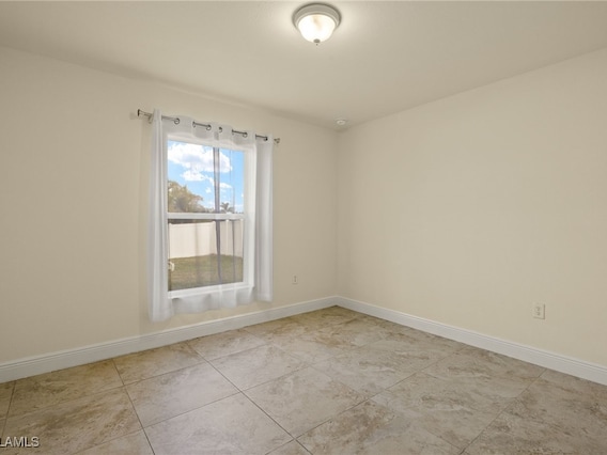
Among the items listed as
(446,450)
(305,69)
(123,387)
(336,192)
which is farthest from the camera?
(336,192)

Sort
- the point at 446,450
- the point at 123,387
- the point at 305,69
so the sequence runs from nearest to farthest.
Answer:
the point at 446,450, the point at 123,387, the point at 305,69

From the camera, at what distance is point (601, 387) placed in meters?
2.23

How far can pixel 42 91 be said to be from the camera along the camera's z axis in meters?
2.46

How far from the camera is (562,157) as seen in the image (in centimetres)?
246

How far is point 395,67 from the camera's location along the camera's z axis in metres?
2.60

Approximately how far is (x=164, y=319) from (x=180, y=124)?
1.80 meters

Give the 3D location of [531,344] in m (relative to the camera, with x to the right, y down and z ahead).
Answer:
(1.90, 0.97, 2.63)

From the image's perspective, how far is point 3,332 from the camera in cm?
233

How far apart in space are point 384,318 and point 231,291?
1.82 m

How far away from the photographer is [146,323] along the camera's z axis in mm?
2926

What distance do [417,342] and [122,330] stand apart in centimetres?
270

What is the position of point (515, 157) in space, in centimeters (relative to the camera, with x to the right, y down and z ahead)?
(182, -60, 271)

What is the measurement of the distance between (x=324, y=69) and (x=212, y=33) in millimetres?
934

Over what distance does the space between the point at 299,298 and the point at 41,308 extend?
2532 mm

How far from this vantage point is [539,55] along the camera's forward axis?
2.37 meters

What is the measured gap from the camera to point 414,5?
186 centimetres

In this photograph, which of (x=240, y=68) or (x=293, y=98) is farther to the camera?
(x=293, y=98)

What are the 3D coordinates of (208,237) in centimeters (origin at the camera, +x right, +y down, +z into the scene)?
(-95, 10, 324)

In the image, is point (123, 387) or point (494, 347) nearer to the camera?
point (123, 387)

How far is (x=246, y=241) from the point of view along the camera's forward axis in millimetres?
3542

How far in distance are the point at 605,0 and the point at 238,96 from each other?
2767mm
